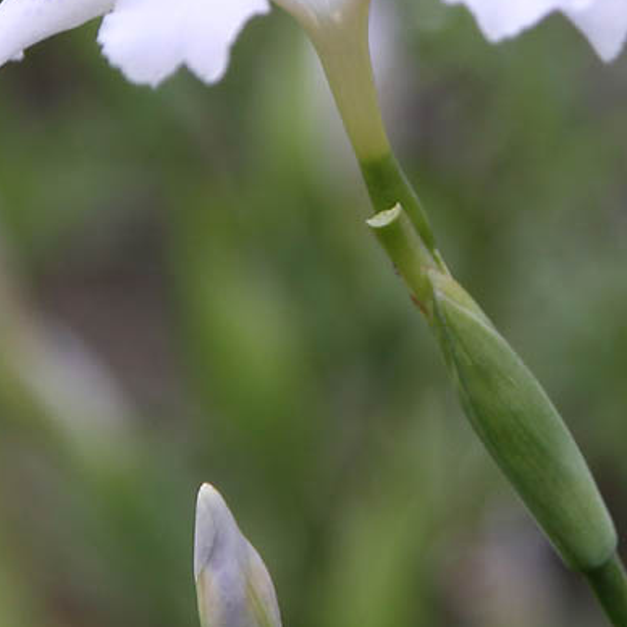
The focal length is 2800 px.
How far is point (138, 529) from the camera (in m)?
0.31
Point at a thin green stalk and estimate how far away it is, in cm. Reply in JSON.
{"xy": [600, 576], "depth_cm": 16.5}
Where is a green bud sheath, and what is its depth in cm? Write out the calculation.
Location: (522, 427)
Endpoints: (432, 272), (603, 563)
Apparent span = √((603 - 432)² + (563 - 272)²) = 338 px
Physical span ≈ 2.0 cm
Depth = focal length × physical span / apparent span = 2800 × 2.0 / 338 = 16.6 cm
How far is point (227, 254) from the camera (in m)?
0.32
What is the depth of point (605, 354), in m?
0.32
